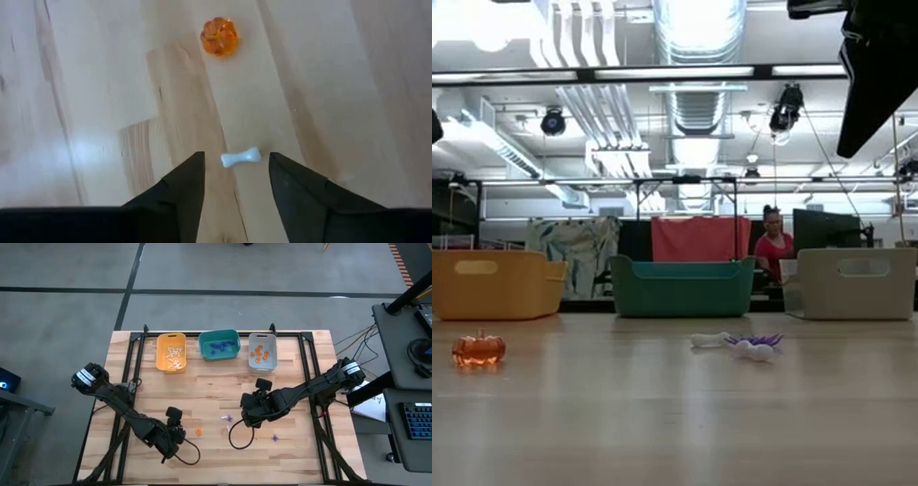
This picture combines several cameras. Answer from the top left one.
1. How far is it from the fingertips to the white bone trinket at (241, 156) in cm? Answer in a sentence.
It measures 2.9 cm.
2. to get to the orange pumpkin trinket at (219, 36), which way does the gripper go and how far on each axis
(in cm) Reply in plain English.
About 0.9 cm to the left, 6.0 cm up and 4.7 cm forward.
